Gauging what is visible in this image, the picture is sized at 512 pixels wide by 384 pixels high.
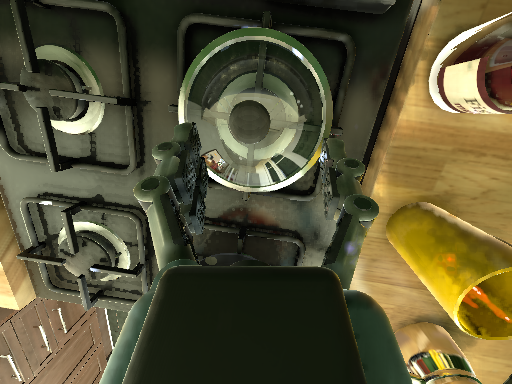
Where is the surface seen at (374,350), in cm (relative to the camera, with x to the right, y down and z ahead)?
(2.5, 3.3, 4.4)

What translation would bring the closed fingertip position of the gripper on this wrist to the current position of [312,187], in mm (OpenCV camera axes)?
(83, 18, 181)

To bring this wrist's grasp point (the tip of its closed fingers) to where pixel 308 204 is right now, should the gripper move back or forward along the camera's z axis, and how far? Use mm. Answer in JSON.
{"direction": "forward", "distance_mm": 192}

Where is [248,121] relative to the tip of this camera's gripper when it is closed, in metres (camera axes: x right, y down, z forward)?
(-0.011, -0.042, 0.058)

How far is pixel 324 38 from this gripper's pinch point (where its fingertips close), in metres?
0.199

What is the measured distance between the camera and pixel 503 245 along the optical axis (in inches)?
7.73

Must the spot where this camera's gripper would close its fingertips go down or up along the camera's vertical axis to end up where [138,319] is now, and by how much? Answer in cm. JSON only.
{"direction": "down", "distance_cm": 5.5}

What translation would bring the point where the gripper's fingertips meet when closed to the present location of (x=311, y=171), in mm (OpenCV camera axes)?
(79, -6, 172)

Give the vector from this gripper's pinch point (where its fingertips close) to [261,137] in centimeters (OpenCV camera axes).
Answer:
(0.2, -2.9, 6.4)

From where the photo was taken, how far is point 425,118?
259 mm

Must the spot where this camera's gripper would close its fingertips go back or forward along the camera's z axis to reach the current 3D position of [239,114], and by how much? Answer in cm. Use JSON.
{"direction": "forward", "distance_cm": 5.6}

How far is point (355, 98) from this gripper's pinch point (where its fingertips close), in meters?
0.208

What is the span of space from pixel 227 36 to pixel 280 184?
0.559ft

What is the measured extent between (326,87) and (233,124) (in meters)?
0.110

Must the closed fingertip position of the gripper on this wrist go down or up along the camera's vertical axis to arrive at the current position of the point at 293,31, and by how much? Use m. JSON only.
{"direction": "up", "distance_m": 0.159}

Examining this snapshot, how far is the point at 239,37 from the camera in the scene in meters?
0.216

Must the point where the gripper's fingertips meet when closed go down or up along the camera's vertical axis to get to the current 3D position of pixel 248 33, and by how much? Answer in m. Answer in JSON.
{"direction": "up", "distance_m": 0.136}

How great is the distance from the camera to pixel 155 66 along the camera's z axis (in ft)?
0.925

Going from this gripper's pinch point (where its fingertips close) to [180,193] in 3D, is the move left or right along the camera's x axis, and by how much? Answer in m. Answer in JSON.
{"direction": "left", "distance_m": 0.040}

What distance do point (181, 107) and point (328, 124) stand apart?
17.0 cm
